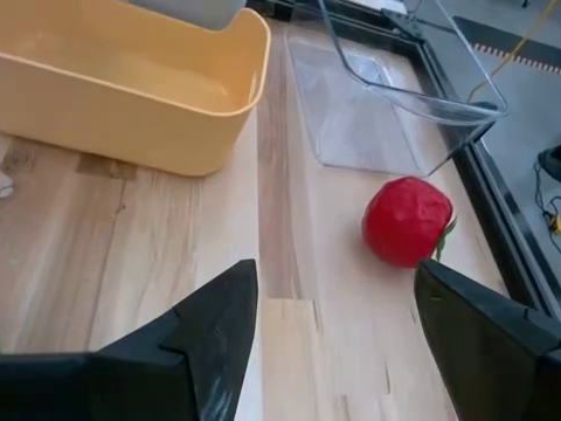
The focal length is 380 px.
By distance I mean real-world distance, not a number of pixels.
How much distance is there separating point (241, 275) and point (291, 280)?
0.18 metres

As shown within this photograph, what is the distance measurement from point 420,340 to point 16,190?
0.30m

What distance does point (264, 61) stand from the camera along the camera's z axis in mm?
279

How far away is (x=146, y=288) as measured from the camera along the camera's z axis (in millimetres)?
241

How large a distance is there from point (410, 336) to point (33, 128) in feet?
0.98

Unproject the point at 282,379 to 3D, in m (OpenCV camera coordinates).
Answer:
(0.001, 0.103, 0.231)

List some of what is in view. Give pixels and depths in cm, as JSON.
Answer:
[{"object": "tomato", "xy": [408, 220], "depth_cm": 26.5}]

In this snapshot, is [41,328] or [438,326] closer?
[438,326]

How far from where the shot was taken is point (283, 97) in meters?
0.40

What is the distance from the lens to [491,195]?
380 millimetres

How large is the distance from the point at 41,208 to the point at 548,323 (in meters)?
0.28

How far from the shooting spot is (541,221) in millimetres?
1922

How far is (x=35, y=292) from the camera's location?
0.728ft

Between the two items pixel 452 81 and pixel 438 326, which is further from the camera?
pixel 452 81

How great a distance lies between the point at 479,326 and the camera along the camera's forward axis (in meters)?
0.07

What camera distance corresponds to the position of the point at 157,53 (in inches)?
13.53

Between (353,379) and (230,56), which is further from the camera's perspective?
(230,56)

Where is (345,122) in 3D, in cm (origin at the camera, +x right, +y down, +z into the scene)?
(5.4, -7.3, 31.0)
